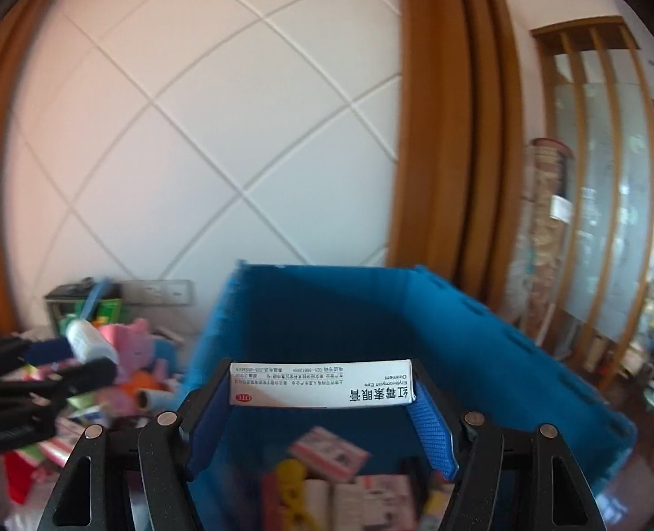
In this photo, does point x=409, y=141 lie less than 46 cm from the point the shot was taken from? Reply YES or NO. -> NO.
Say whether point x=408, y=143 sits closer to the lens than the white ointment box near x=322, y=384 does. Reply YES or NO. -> NO.
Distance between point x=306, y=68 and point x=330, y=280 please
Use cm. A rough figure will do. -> 60 cm.
